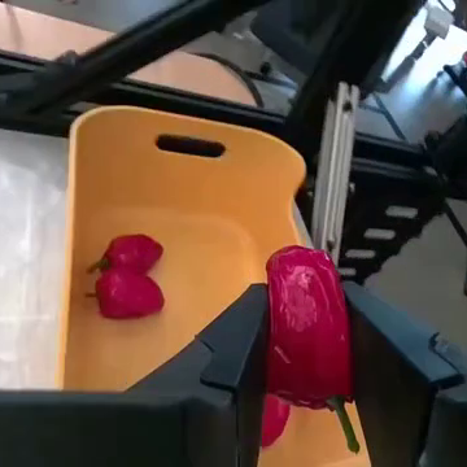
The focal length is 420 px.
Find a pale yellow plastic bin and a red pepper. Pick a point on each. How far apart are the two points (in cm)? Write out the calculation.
Pale yellow plastic bin: at (208, 203), depth: about 31.0 cm
Red pepper: at (134, 252), depth: about 25.4 cm
Gap in the image plane: about 5.1 cm
Depth gap = 31.0 - 25.4 = 5.6 cm
Straight-line distance = sqrt(gap in the image plane^2 + depth gap^2) = sqrt(5.1^2 + 5.6^2) = 7.6 cm
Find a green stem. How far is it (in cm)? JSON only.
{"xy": [335, 402], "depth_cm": 9.0}
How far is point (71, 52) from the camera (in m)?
0.31
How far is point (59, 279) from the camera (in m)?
0.24
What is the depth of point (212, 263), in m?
0.29
